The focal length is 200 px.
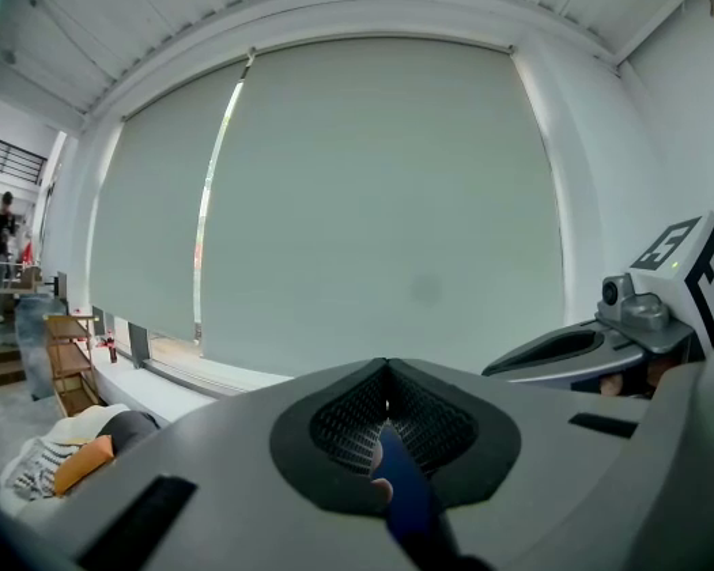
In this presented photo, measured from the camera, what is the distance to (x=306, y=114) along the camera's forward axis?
30.47 inches

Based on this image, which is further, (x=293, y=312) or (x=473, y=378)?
(x=293, y=312)

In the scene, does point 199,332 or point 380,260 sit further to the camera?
point 199,332

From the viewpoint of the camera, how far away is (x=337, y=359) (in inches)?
31.61

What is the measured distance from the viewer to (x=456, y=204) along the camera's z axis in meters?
0.711

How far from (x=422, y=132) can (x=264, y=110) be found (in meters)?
0.815

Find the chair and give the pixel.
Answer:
(71, 362)

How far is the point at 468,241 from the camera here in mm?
713

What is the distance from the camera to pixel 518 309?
698mm

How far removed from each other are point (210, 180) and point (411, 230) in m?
1.019

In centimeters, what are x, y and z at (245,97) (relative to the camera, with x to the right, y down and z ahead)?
(-67.4, -102.9, 81.7)

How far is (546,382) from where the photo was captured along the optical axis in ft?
0.289

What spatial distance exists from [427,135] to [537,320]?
94.6 centimetres

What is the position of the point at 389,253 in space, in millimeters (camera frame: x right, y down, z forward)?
(122, -120, 756)

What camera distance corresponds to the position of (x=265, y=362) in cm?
84.8

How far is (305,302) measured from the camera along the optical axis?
2.657 ft

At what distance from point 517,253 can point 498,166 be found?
397 mm
